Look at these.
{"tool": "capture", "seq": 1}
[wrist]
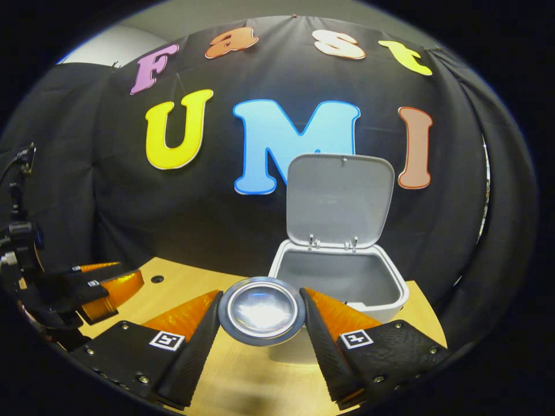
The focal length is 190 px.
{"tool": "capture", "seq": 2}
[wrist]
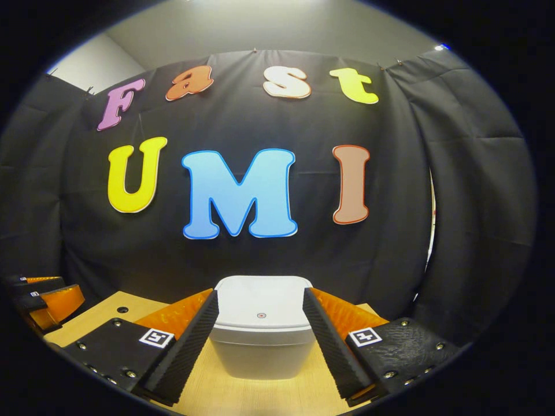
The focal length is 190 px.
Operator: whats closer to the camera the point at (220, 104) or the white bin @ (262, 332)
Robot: The closer one is the white bin @ (262, 332).
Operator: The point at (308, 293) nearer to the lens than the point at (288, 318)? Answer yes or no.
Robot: Yes
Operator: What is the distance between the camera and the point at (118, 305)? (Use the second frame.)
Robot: It's about 17.4 in away.
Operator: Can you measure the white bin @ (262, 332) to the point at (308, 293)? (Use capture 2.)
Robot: My estimate is 7.0 in.
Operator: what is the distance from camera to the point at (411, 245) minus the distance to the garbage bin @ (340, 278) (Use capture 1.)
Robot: Roughly 6.0 in farther from the camera.
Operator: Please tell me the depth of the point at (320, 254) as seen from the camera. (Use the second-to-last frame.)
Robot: It's about 14.1 in away.
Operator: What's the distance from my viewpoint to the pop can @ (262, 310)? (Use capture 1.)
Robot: Somewhere near 4.2 in.
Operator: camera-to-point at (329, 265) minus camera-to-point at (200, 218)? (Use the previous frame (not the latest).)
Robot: Close to -7.9 in.
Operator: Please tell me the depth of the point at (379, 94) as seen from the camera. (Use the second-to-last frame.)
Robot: Around 15.7 in.
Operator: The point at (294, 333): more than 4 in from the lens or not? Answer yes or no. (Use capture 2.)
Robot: Yes
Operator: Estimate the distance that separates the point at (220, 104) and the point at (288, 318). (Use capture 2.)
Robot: About 28.7 in.
